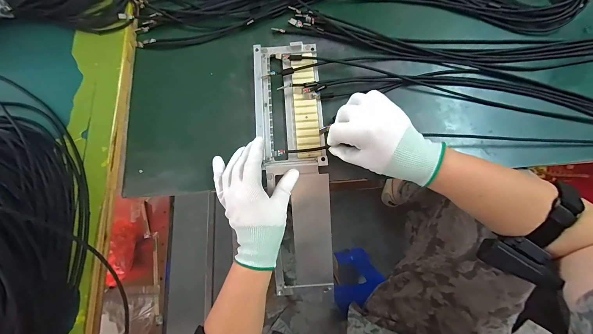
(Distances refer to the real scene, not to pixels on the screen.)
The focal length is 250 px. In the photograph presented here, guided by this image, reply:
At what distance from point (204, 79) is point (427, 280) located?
47.8 centimetres

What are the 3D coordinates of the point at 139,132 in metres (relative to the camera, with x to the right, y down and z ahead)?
(-0.235, -0.051, 0.376)

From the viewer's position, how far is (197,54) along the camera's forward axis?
403mm

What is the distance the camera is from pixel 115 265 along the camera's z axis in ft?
1.91

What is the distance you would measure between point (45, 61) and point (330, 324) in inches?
27.12

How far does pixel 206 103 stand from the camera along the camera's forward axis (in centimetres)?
39.4

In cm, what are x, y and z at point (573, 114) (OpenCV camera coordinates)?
(40.9, -7.7, 37.0)

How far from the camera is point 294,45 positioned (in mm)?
398

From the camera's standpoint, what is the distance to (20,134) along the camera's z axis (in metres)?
0.34

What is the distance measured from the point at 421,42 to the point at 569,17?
23.3 centimetres

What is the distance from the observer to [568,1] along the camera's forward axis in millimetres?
383

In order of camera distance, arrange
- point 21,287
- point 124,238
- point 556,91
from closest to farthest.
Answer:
point 21,287 → point 556,91 → point 124,238

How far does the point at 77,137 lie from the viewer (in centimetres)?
36.6

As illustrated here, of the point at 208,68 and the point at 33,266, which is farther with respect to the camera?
the point at 208,68

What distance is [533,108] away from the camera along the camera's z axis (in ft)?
1.23

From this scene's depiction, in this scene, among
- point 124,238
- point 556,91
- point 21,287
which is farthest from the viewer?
point 124,238

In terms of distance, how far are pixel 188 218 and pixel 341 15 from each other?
80.0 cm

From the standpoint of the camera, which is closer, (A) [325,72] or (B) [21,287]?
(B) [21,287]

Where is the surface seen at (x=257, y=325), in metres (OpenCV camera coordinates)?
(-0.047, 0.189, 0.298)

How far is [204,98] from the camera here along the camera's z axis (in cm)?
39.5

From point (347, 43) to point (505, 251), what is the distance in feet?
1.16

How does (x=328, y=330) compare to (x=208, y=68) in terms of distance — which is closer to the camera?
(x=208, y=68)

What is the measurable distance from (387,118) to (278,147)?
0.15 m
